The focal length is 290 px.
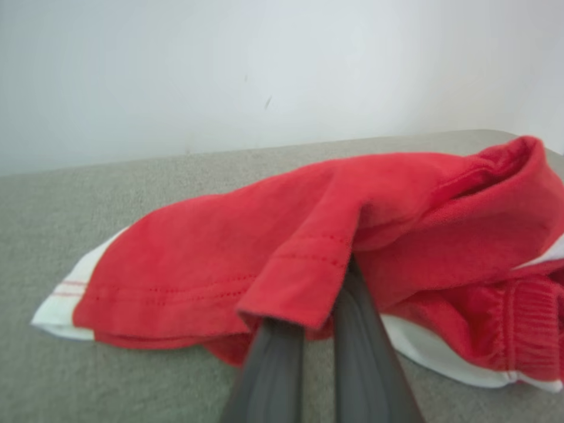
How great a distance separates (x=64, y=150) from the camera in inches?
14.82

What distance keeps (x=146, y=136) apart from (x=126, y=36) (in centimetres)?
11.6

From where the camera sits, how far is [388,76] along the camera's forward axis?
0.478m

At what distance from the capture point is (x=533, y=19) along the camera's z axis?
491 mm

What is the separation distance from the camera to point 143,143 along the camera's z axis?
40.8cm

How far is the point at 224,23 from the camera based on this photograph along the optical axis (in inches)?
14.51

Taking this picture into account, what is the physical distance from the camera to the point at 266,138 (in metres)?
0.470

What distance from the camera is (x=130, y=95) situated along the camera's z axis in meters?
0.374

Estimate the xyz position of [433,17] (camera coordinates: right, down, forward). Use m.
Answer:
(0.249, -0.322, 0.445)

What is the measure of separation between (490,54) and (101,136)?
68.0 cm

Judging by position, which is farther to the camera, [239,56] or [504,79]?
[504,79]

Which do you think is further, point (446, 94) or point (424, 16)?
point (446, 94)

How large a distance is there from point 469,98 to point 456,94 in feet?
0.131

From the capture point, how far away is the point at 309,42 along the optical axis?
41.3 centimetres

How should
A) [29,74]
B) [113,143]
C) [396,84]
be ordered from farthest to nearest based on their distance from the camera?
1. [396,84]
2. [113,143]
3. [29,74]

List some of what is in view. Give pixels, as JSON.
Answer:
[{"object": "red hem", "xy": [293, 282]}]

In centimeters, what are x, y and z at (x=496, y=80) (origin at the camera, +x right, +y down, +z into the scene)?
(44.8, -27.7, 54.6)

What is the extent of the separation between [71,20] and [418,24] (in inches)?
18.60
